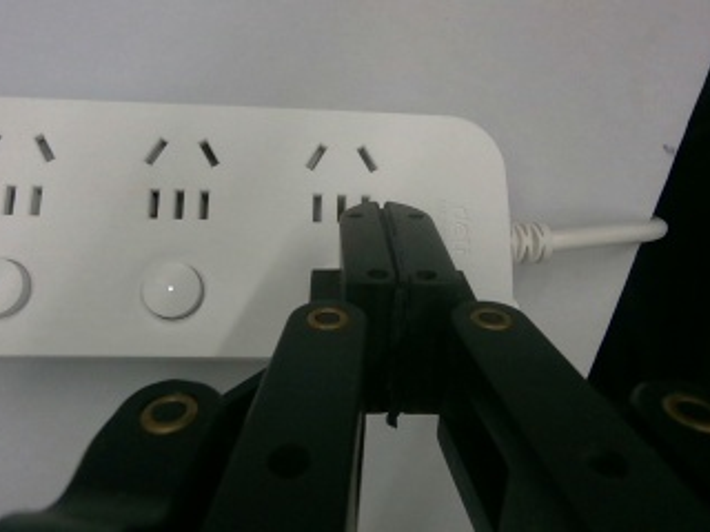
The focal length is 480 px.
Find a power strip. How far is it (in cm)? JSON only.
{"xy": [112, 229], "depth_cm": 12.2}
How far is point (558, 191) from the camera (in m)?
0.168
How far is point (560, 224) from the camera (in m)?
0.166
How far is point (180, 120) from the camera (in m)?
0.129
